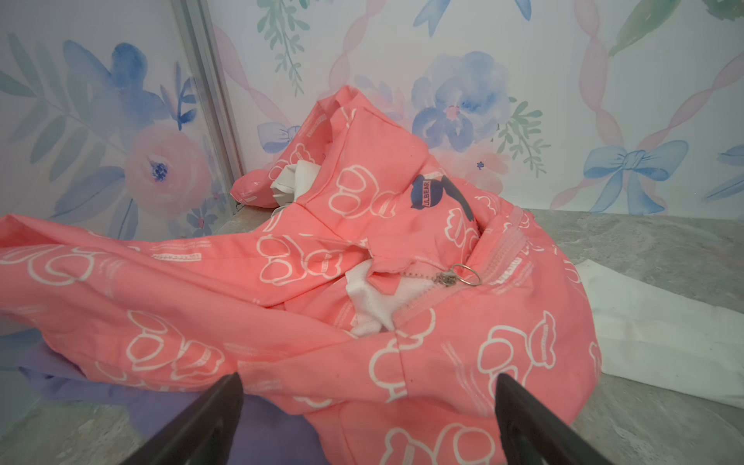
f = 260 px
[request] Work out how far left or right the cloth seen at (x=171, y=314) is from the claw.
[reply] left: 10 cm
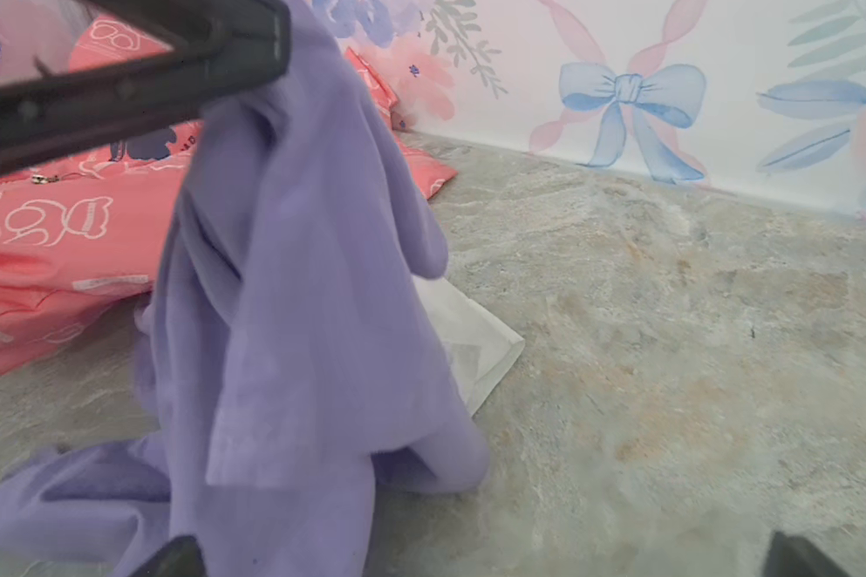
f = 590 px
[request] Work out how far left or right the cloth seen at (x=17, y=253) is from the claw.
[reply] left: 31 cm
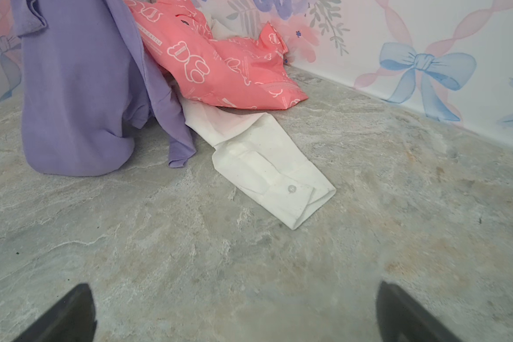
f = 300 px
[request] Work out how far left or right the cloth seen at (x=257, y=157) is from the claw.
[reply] right: 4 cm
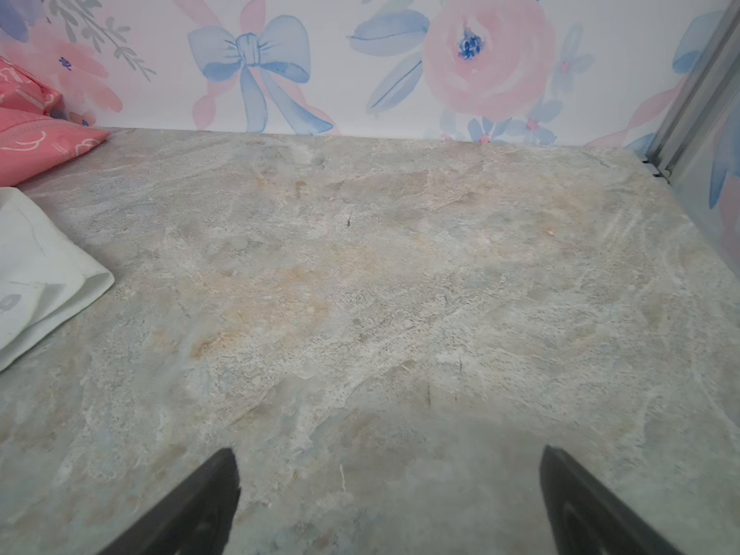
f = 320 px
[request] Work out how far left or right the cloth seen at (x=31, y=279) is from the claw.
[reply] left: 26 cm
